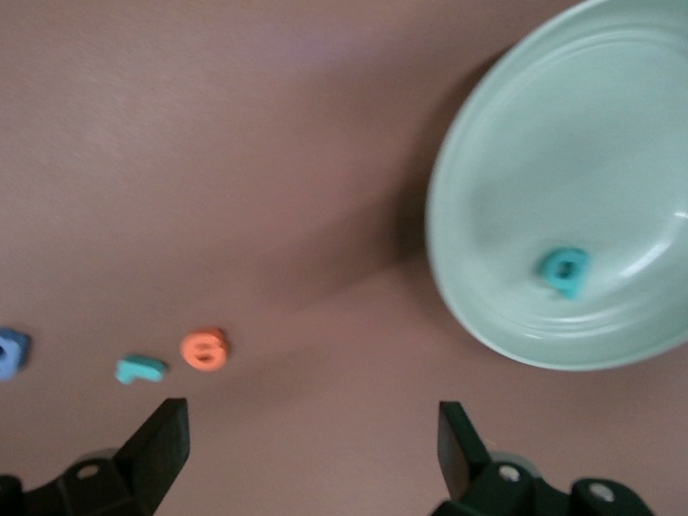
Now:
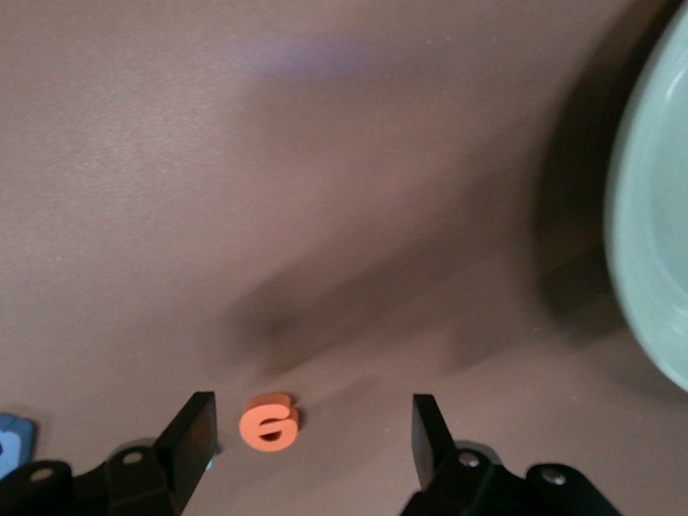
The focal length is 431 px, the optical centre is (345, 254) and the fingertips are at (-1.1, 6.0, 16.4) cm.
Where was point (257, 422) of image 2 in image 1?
[195, 347]
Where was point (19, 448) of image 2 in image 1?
[17, 354]
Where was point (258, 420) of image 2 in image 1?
[196, 345]
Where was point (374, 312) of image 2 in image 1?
[286, 276]
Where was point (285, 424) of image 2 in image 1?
[217, 351]
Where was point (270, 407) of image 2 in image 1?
[206, 338]
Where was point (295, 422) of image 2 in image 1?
[225, 351]
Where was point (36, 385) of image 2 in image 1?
[33, 308]
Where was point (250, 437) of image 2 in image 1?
[189, 357]
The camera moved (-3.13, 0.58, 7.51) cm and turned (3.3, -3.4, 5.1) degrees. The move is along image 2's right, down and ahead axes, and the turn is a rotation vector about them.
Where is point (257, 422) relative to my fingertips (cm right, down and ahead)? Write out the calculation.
Same point in image 1: (195, 347)
Lens distortion: small
Corrected for the turn = (195, 347) rotated by (-3.3, 3.4, -5.1) degrees = (231, 383)
Shift in y = 383 - 422 = -39 px
Pixels from centre = 383 - 254 = 129 px
Depth = (focal length · move down - pixels from centre · move ahead) / shift = (431 · 0.58 - 129 · 7.51) / (-39) = (249.98 - 968.79) / (-39) = -718.81 / (-39) = 18.4 cm
Right of the camera = (x - centre x) · depth / focal length = (257 - 345) · 18.4 / 431 = -3.8 cm
Down from the camera = (y - centre y) · depth / focal length = (422 - 254) · 18.4 / 431 = 7.2 cm
From the fingertips = (right, down, depth) - fingertips = (-3.8, 7.2, 18.4) - (-1.1, 6.0, 16.4) = (-2.7, 1.2, 2.0) cm
Would closing now pinch that exact spot? no
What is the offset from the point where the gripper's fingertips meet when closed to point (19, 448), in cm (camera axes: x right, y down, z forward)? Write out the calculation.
Same point in image 1: (17, 354)
Lens distortion: small
Corrected for the turn = (17, 354) rotated by (-3.3, 3.4, -5.1) degrees = (61, 403)
Shift in y = 403 - 448 = -45 px
Pixels from centre = 403 - 254 = 149 px
Depth = (focal length · move down - pixels from centre · move ahead) / shift = (431 · 0.58 - 149 · 7.51) / (-45) = (249.98 - 1118.99) / (-45) = -869.01 / (-45) = 19.3 cm
Right of the camera ≈ -14.8 cm
Down from the camera ≈ 8.8 cm
From the fingertips = (right, down, depth) - fingertips = (-14.8, 8.8, 19.3) - (-1.1, 6.0, 16.4) = (-13.7, 2.8, 2.9) cm
Would closing now pinch that exact spot? no
